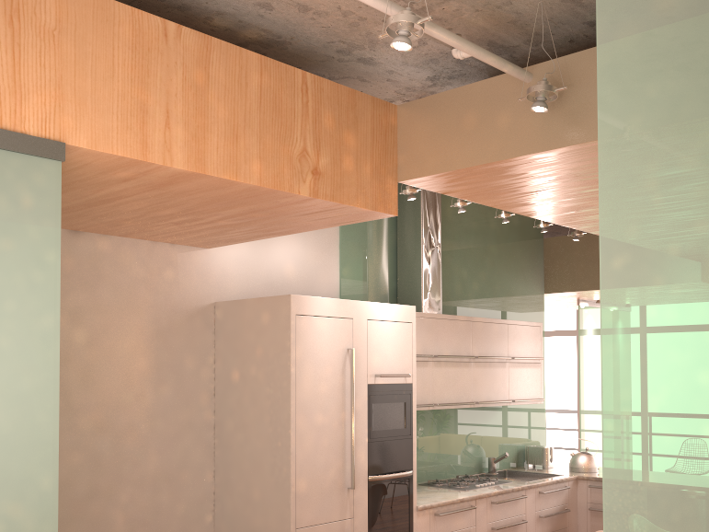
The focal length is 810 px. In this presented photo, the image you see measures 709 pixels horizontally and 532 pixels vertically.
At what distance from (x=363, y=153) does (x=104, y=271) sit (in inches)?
67.8

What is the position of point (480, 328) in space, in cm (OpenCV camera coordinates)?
(105, 52, 679)

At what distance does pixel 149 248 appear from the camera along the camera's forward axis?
4930 mm

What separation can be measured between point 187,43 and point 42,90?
2.27 ft

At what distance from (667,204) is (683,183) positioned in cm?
7

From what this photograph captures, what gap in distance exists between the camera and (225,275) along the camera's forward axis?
5347 millimetres

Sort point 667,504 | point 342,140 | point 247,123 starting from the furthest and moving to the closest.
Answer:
point 342,140 → point 247,123 → point 667,504

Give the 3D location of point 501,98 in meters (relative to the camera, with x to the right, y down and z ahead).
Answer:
(0.68, -0.77, 3.86)

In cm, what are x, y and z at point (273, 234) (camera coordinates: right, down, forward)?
(-47, -18, 474)

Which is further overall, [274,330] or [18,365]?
[274,330]

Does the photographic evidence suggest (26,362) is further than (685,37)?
Yes

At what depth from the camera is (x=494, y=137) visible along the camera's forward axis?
3867 millimetres

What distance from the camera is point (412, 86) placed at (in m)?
4.62

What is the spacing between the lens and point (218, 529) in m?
5.04

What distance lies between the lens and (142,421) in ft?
15.6

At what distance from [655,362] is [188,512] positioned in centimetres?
355

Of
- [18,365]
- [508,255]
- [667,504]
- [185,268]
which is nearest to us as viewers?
[667,504]

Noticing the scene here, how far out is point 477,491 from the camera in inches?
243

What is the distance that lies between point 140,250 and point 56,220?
2083 mm

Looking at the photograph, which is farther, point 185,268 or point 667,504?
point 185,268

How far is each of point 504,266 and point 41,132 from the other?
5.65 metres

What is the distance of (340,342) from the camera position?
5054 millimetres

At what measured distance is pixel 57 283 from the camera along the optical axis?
2.79 meters
